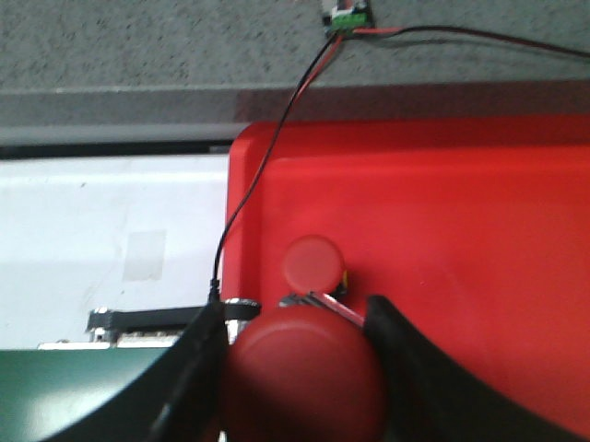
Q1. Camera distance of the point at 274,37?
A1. 31.6 cm.

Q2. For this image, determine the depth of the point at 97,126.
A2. 35.7 cm.

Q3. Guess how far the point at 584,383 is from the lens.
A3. 29.9 cm.

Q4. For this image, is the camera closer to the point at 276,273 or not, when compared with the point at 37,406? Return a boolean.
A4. False

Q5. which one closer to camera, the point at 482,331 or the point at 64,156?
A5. The point at 482,331.

